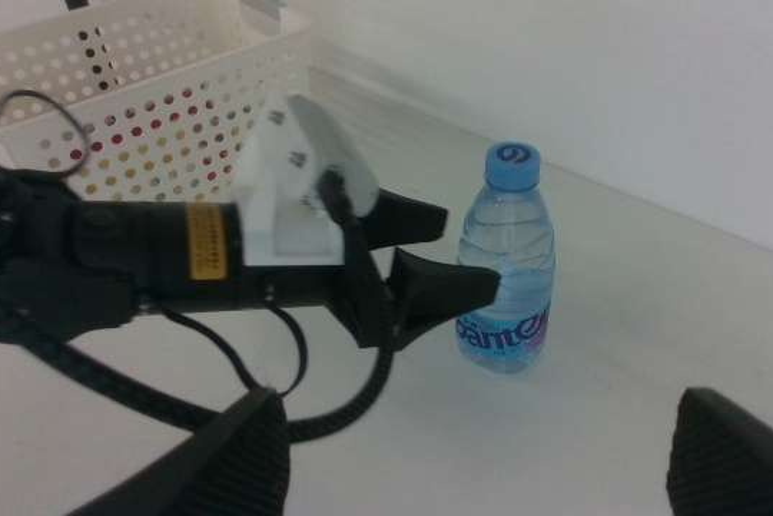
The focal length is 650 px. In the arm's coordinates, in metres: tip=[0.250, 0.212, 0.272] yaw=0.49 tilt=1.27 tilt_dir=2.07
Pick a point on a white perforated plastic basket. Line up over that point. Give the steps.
White perforated plastic basket: at (198, 72)
Spot straight below the gripper: below the image
Offset right in the image ≈ -0.198 m
Offset up in the image ≈ 0.394 m
Image right, in the arm's axes = (cos(yaw), sin(yaw)) = (cos(0.49), sin(0.49)) = (0.882, 0.471)
Image up, in the arm's axes = (-sin(yaw), cos(yaw)) = (-0.471, 0.882)
Move = offset right × image right + offset up × image up = -0.198 × (0.882, 0.471) + 0.394 × (-0.471, 0.882) = (-0.360, 0.254) m
New position = tip + move = (0.250, 0.212) + (-0.360, 0.254) = (-0.110, 0.466) m
Distance to move = √((-0.360)² + 0.254²) = 0.441 m
Lined up before the move (within 0.02 m)? 0.441 ≥ 0.02, so no
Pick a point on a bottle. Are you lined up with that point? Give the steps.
Bottle: at (507, 238)
Spot straight below the gripper: below the image
Offset right in the image ≈ 0.024 m
Offset up in the image ≈ 0.221 m
Image right, in the arm's axes = (cos(yaw), sin(yaw)) = (cos(0.49), sin(0.49)) = (0.882, 0.471)
Image up, in the arm's axes = (-sin(yaw), cos(yaw)) = (-0.471, 0.882)
Move = offset right × image right + offset up × image up = 0.024 × (0.882, 0.471) + 0.221 × (-0.471, 0.882) = (-0.083, 0.206) m
New position = tip + move = (0.250, 0.212) + (-0.083, 0.206) = (0.167, 0.418) m
Distance to move = √((-0.083)² + 0.206²) = 0.222 m
Lined up (within 0.02 m)? 0.222 ≥ 0.02, so no
